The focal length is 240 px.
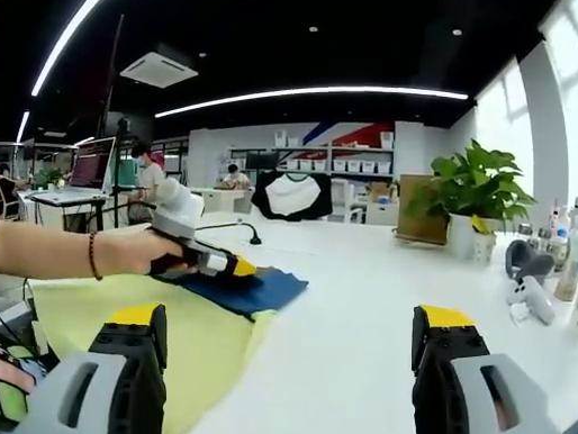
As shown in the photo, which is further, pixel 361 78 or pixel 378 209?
pixel 361 78

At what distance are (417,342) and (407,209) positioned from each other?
70.9 centimetres

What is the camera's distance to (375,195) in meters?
3.034

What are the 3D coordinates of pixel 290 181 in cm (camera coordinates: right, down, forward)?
(1.0, -21.1, 140.7)

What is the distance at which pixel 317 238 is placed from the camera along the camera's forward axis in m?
0.829

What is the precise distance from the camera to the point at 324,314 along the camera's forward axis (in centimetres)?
33.4

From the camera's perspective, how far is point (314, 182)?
4.450 ft

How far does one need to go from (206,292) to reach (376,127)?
5433 millimetres

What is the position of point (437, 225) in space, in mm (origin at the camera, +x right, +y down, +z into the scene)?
(548, 39, 753)

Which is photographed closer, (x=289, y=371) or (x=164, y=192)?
(x=289, y=371)

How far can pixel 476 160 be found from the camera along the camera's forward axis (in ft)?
1.697

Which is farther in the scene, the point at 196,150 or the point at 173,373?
the point at 196,150

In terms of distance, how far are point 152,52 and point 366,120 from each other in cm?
454.9

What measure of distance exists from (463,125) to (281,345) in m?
5.127

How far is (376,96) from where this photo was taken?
4.153 meters

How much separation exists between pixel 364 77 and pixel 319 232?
3358 mm

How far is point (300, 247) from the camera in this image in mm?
704

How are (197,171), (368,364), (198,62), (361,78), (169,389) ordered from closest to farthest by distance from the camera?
(169,389), (368,364), (198,62), (361,78), (197,171)

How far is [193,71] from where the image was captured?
2772mm

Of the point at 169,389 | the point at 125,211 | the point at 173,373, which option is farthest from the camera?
the point at 125,211

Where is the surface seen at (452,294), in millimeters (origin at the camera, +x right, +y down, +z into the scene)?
(314, 155, 363)

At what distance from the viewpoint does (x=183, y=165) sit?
6044 millimetres

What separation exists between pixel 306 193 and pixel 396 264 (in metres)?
0.839
